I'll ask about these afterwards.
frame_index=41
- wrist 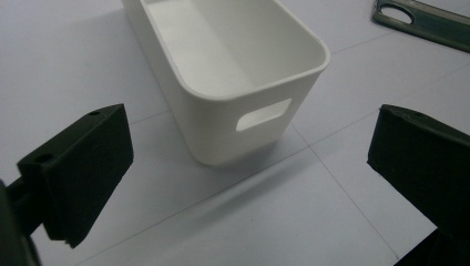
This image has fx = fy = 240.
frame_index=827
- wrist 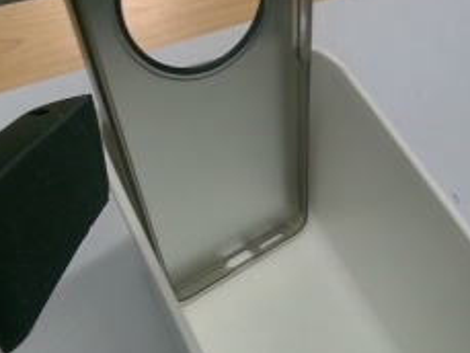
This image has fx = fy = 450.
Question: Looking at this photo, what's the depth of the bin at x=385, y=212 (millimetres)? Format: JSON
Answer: {"estimate_mm": 176}

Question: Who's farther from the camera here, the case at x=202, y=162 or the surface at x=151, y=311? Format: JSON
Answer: {"estimate": "surface at x=151, y=311"}

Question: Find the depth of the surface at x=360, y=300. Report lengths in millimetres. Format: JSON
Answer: {"estimate_mm": 215}

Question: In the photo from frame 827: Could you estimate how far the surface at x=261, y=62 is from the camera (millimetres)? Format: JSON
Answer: {"estimate_mm": 167}

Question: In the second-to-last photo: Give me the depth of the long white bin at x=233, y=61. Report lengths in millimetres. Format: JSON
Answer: {"estimate_mm": 270}

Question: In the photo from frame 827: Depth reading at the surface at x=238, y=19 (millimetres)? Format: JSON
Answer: {"estimate_mm": 346}

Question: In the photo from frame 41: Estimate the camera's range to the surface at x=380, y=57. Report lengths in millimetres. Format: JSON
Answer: {"estimate_mm": 309}

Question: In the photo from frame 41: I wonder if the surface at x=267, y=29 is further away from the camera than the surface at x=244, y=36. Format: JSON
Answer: {"estimate": false}

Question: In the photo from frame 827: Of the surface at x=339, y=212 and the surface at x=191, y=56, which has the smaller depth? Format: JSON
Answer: {"estimate": "surface at x=339, y=212"}

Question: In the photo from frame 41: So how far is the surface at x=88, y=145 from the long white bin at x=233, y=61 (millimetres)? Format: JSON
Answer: {"estimate_mm": 225}

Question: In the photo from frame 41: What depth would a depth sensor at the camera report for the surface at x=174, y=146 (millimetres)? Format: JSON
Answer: {"estimate_mm": 210}

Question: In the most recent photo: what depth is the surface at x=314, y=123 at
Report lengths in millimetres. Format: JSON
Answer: {"estimate_mm": 199}

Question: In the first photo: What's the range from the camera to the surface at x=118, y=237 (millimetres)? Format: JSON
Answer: {"estimate_mm": 167}

